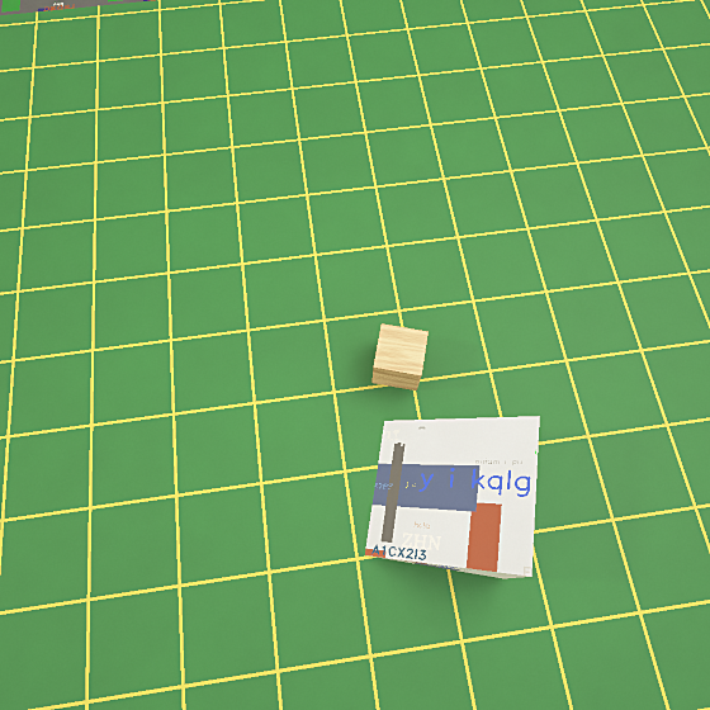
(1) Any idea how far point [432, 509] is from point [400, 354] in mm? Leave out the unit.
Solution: 93
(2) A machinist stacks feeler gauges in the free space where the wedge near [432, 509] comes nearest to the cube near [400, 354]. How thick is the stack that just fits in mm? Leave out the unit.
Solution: 23
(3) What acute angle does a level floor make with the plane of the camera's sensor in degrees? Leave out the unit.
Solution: 21
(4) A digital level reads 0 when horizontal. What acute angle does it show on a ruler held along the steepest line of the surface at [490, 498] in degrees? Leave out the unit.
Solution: 35
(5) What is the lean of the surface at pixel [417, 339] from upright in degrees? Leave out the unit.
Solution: 90
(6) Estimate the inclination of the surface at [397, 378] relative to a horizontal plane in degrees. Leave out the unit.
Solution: 90
